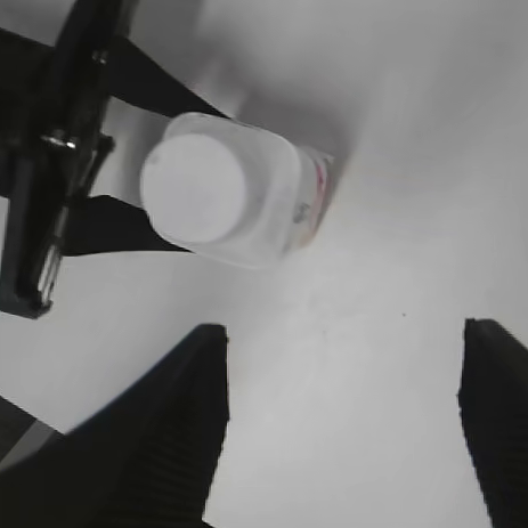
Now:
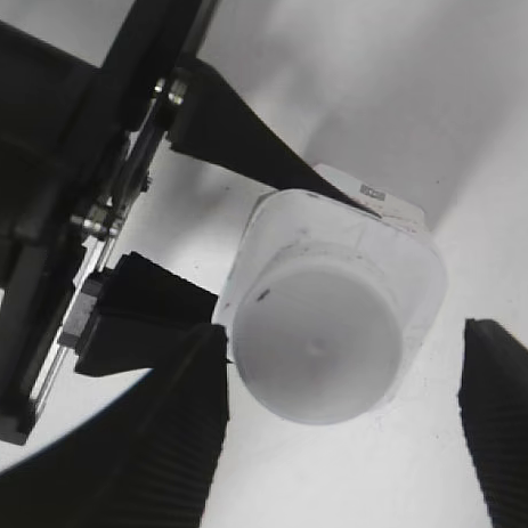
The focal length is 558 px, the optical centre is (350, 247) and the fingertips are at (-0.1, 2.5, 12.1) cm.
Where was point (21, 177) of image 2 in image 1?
[8, 107]
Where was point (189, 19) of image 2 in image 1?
[115, 14]
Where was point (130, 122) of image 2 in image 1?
[80, 84]
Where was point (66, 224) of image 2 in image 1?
[40, 141]
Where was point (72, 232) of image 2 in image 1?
[48, 151]
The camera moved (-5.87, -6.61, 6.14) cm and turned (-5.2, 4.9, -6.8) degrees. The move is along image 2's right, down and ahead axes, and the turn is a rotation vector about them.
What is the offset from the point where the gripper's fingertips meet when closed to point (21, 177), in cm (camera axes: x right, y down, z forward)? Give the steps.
Same point in image 1: (8, 107)
Lens distortion: small
Without the rotation = (8, 107) rotated by (5.2, -4.9, 6.8) degrees = (-50, -5)
Parallax in y = -5 − 177 = -182 px
Pixels from centre = -5 − 247 = -252 px
Depth = (focal length × move down − pixels from centre × move ahead) ÷ parallax = (558 × (-6.61) − (-252) × 6.14) ÷ (-182) = (-3688.38 − (-1547.28)) ÷ (-182) = -2141.1 ÷ (-182) = 11.8 cm
Right of the camera = (x − centre x) × depth ÷ focal length = (21 − 350) × 11.8 ÷ 558 = -7.0 cm
Down from the camera = (y − centre y) × depth ÷ focal length = (177 − 247) × 11.8 ÷ 558 = -1.5 cm
From the fingertips = (right, down, depth) − fingertips = (-7.0, -1.5, 11.8) − (-0.1, 2.5, 12.1) = (-6.9, -4.0, -0.3) cm
Between the fingers? no
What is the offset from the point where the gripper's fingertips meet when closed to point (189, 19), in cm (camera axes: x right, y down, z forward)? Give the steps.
Same point in image 1: (115, 14)
Lens distortion: small
Without the rotation = (115, 14) rotated by (5.2, -4.9, 6.8) degrees = (79, -91)
Parallax in x = 79 − 189 = -110 px
Pixels from centre = 79 − 350 = -271 px
Depth = (focal length × move right − pixels from centre × move ahead) ÷ parallax = (558 × (-5.87) − (-271) × 6.14) ÷ (-110) = (-3275.46 − (-1663.94)) ÷ (-110) = -1611.52 ÷ (-110) = 14.7 cm
Right of the camera = (x − centre x) × depth ÷ focal length = (189 − 350) × 14.7 ÷ 558 = -4.2 cm
Down from the camera = (y − centre y) × depth ÷ focal length = (19 − 247) × 14.7 ÷ 558 = -6.0 cm
From the fingertips = (right, down, depth) − fingertips = (-4.2, -6.0, 14.7) − (-0.1, 2.5, 12.1) = (-4.1, -8.5, 2.6) cm
Between the fingers? no
